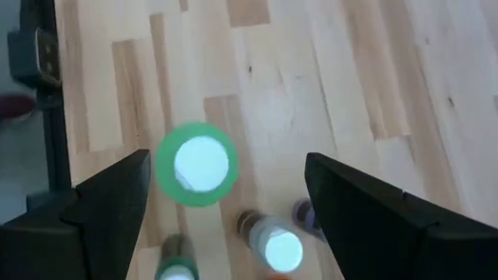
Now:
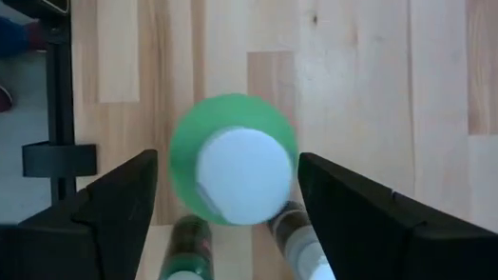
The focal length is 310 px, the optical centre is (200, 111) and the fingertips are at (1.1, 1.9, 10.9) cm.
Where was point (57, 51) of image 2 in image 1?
[52, 115]
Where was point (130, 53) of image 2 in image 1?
[112, 109]
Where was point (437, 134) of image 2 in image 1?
[352, 143]
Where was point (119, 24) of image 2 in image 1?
[101, 87]
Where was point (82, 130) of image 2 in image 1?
[77, 176]
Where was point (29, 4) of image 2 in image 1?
[35, 79]
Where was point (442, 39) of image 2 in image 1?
[341, 73]
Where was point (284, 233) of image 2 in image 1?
[247, 231]
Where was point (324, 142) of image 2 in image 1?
[271, 159]
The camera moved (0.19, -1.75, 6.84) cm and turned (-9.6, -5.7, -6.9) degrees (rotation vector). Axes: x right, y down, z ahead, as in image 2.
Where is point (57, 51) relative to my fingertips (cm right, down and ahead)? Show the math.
Same point in image 1: (52, 115)
Lens distortion: small
With the camera's turn undone = (52, 115) rotated by (9.6, 5.7, 6.9) degrees = (90, 48)
Parallax in x = 90 - 57 = 33 px
Pixels from centre = 90 - 200 = -110 px
Depth = (focal length * move right - pixels from centre * move ahead) / parallax = (310 * 0.19 - (-110) * 6.84) / 33 = (58.9 - (-752.4)) / 33 = 811.3 / 33 = 24.6 cm
Right of the camera ~ -11.5 cm
Down from the camera ~ -4.7 cm
Offset = (right, down, depth) - fingertips = (-11.5, -4.7, 24.6) - (1.1, 1.9, 10.9) = (-12.6, -6.6, 13.7) cm
Is that point where the fingertips would close? no
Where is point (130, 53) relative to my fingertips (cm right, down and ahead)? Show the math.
Same point in image 1: (112, 109)
Lens distortion: small
With the camera's turn undone = (112, 109) rotated by (9.6, 5.7, 6.9) degrees = (147, 48)
Parallax in x = 147 - 130 = 17 px
Pixels from centre = 147 - 200 = -53 px
Depth = (focal length * move right - pixels from centre * move ahead) / parallax = (310 * 0.19 - (-53) * 6.84) / 17 = (58.9 - (-362.52)) / 17 = 421.42 / 17 = 24.8 cm
Right of the camera = (x - centre x) * depth / focal length = (130 - 200) * 24.8 / 310 = -5.6 cm
Down from the camera = (y - centre y) * depth / focal length = (53 - 111) * 24.8 / 310 = -4.6 cm
Offset = (right, down, depth) - fingertips = (-5.6, -4.6, 24.8) - (1.1, 1.9, 10.9) = (-6.7, -6.5, 13.9) cm
Is that point where the fingertips would close? no
